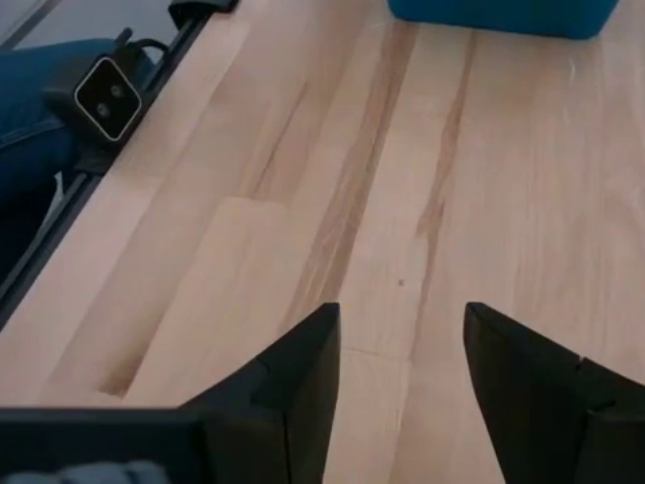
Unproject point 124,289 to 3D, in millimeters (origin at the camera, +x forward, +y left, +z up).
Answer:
(266, 116, -28)

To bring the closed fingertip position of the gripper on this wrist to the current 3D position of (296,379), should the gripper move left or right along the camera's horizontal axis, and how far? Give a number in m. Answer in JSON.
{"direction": "left", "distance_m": 0.024}

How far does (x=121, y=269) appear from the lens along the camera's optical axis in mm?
273

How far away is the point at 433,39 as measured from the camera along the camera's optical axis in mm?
339

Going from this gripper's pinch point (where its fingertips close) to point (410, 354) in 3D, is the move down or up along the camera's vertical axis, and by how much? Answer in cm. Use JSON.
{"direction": "down", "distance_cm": 3.8}

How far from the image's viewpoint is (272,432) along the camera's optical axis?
0.053 m

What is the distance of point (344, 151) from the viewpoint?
294 millimetres

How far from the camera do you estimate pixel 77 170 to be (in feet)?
1.048

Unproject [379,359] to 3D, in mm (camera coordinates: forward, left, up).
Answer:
(221, -30, -60)

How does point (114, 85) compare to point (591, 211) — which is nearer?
point (591, 211)

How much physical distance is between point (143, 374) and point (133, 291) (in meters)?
0.052

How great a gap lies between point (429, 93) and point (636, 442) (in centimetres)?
29.8

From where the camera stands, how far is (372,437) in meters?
0.203

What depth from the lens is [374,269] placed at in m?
0.247

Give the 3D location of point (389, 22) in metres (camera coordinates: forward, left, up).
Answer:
(0.358, -0.056, 0.182)

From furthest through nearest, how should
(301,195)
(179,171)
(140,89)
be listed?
1. (140,89)
2. (179,171)
3. (301,195)

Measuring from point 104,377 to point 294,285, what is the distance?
11.1 centimetres

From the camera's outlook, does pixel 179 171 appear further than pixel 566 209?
Yes

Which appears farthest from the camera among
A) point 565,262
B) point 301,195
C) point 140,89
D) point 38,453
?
point 140,89

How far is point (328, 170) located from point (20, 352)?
0.206 metres

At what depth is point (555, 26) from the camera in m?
0.311

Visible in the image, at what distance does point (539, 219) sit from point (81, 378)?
0.270m

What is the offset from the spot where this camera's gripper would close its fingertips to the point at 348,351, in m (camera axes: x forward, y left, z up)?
(0.118, 0.006, -0.037)

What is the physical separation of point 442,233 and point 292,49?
0.206 m

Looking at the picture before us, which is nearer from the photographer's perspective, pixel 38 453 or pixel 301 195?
pixel 38 453

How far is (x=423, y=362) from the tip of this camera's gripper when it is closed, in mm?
121

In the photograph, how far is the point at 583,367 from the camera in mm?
67
